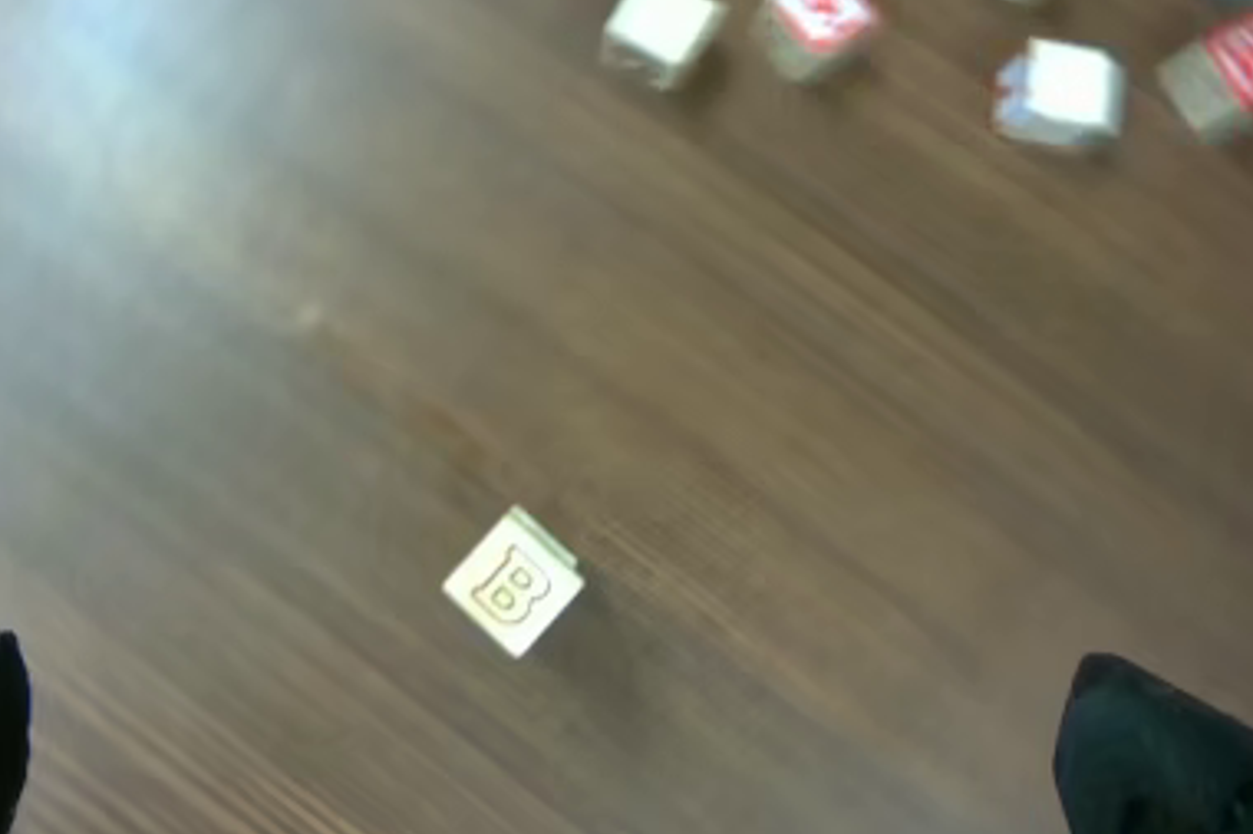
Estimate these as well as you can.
The pale-topped cube at <512, 585> is approximately 3.6 centimeters in width.
The distance between the camera and the red-lettered cube at <1238, 87> comes out to 41.0 centimeters.
